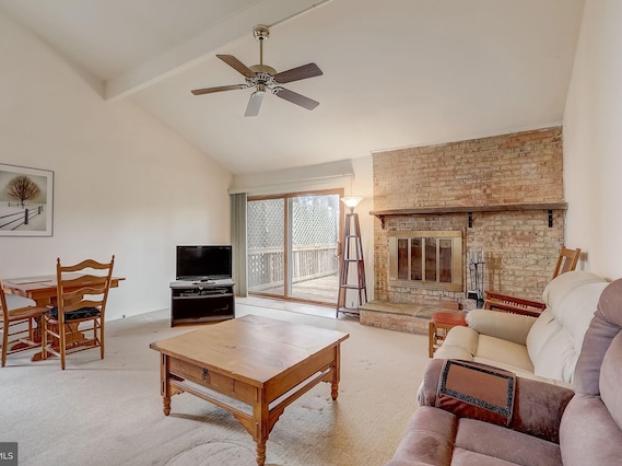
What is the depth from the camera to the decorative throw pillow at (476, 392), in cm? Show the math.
Opposite edges: (438, 384), (515, 402)
Physical size parallel to the image plane ≈ 33.1 cm
Apparent size = sqrt((515 - 438)^2 + (402 - 384)^2) = 79 px
Focal length ≈ 330 px
Distance = focal length * physical size / apparent size = 330 * 33.1 / 79 = 138.3 cm
